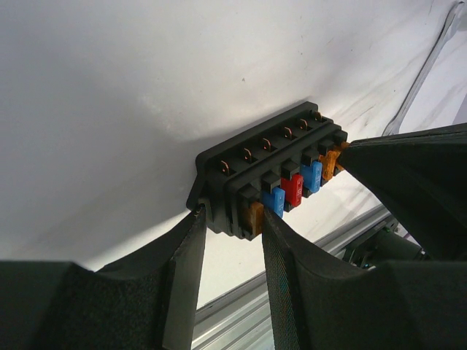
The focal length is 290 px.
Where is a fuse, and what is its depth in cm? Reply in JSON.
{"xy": [292, 187], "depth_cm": 15.6}
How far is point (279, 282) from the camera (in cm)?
9.3
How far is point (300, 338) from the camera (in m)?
0.071
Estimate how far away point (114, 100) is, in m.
0.107
